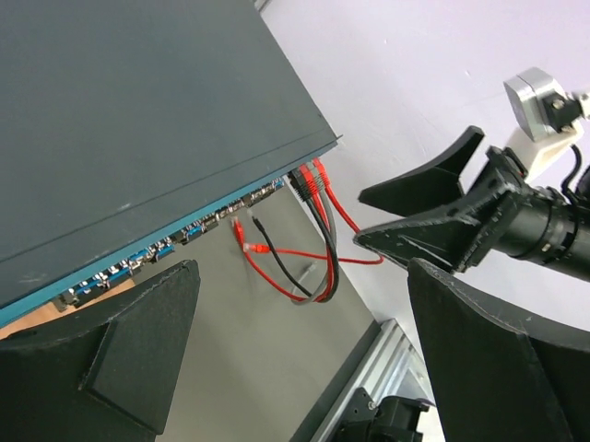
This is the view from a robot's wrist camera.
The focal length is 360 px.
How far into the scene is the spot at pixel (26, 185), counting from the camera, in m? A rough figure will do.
0.15 meters, roughly.
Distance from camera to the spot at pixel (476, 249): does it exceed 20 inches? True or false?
False
